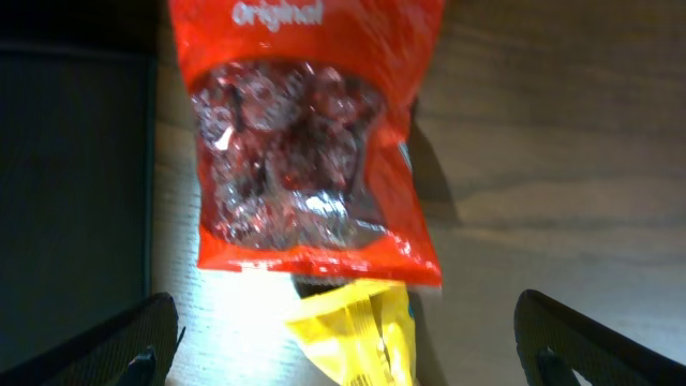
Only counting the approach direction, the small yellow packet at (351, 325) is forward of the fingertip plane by 5.3cm.
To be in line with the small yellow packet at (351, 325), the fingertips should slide 0.5cm to the right.
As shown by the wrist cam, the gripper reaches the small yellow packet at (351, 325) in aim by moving down.
